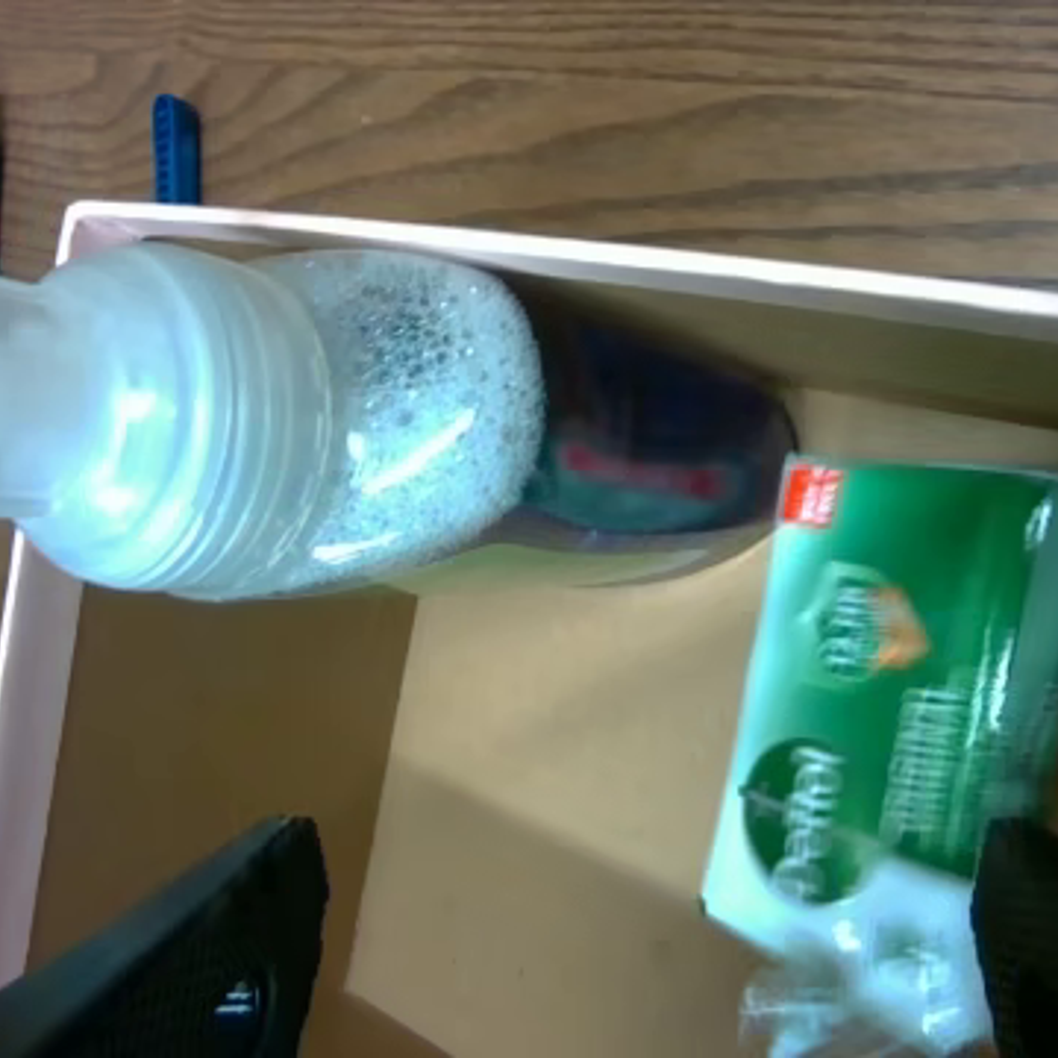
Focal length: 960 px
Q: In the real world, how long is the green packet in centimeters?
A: 8.2 centimetres
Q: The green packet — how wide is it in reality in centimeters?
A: 5.2 centimetres
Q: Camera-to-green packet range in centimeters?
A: 15.5 centimetres
